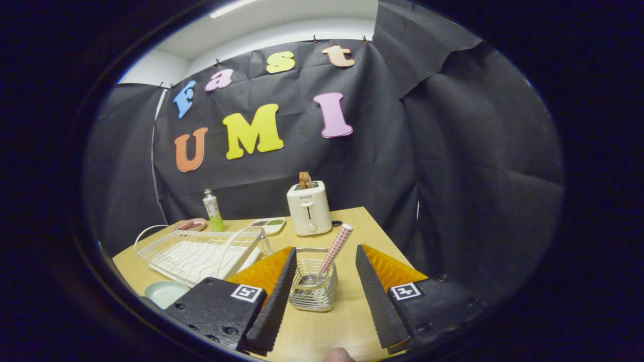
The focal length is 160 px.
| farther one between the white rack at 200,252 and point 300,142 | point 300,142 |
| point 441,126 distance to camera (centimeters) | 49.3 |
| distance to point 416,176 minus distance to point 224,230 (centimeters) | 24.0 |
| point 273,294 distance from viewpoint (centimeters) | 6.8 |
